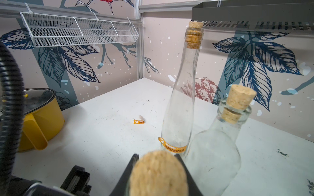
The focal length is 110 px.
How far into the scene is the spot at <286, 111>, counting from the camera? Tell me briefly. -> 46 cm or so.
Is the spot at <235, 21> less than 50 cm from the camera? (yes/no) -> yes
i need the depth for the spot at <187, 127>
Tell me briefly. -> About 24 cm from the camera.
